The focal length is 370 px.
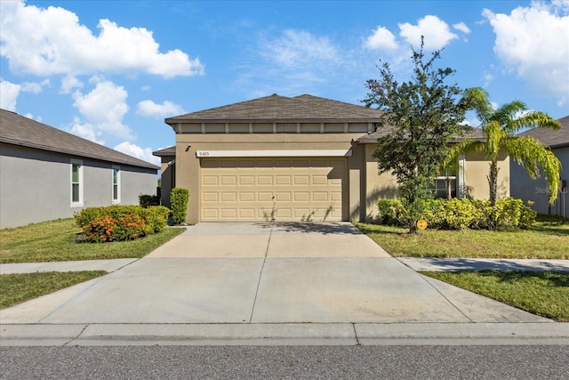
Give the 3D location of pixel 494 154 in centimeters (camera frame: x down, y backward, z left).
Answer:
(-118, -1234, -696)

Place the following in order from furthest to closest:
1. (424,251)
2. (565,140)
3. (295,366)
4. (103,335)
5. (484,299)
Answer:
(565,140), (424,251), (484,299), (103,335), (295,366)

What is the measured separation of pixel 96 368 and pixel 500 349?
13.9 feet

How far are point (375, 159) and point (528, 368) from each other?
1080cm

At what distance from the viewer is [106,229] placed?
10055 mm

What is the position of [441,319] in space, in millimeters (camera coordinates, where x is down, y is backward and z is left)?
(1663, -4809, -2024)

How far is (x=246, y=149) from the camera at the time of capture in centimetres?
1427

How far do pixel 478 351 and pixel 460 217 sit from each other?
8.79 meters

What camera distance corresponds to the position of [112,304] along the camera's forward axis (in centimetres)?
538

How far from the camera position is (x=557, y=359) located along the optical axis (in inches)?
149

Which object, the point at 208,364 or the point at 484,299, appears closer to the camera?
the point at 208,364

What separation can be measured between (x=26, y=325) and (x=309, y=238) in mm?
7107

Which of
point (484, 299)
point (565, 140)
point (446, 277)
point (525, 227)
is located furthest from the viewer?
point (565, 140)

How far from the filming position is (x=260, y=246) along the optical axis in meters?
9.38

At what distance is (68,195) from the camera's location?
1767 centimetres

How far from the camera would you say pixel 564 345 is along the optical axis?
13.6 ft

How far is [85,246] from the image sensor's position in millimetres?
9602

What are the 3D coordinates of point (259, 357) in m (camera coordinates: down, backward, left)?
(1.75, -3.90, 0.27)

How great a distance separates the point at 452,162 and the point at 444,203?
217 centimetres

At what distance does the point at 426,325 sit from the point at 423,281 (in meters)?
1.86

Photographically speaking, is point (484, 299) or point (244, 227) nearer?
point (484, 299)

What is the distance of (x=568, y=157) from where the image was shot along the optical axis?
1595 centimetres

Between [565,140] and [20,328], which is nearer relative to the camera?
[20,328]
